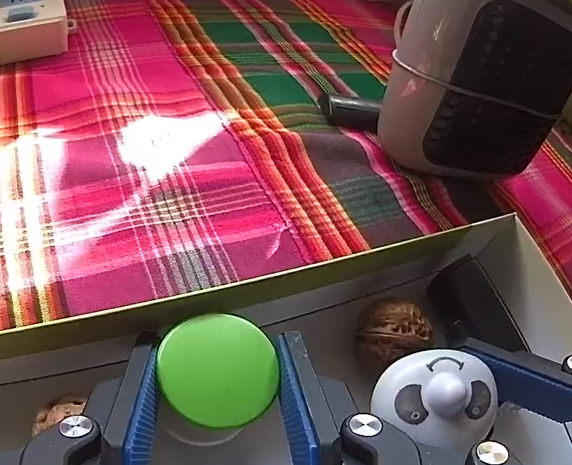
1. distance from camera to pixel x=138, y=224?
roughly 6.4 inches
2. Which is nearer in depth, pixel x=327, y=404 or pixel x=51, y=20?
pixel x=327, y=404
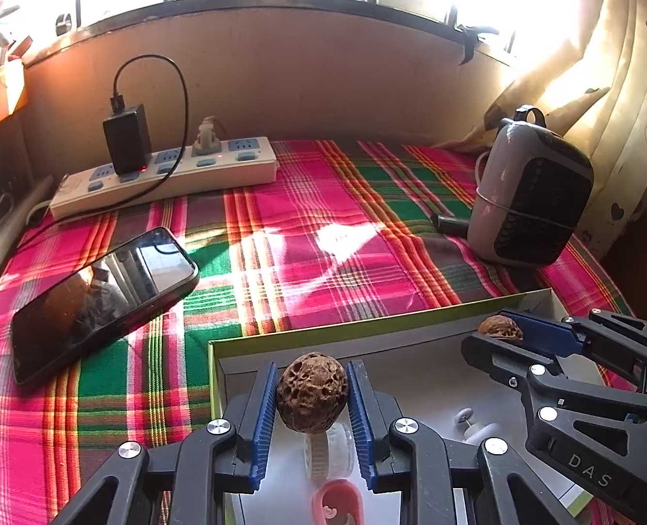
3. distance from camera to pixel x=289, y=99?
roughly 15.0 inches
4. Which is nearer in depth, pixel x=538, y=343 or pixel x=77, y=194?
pixel x=538, y=343
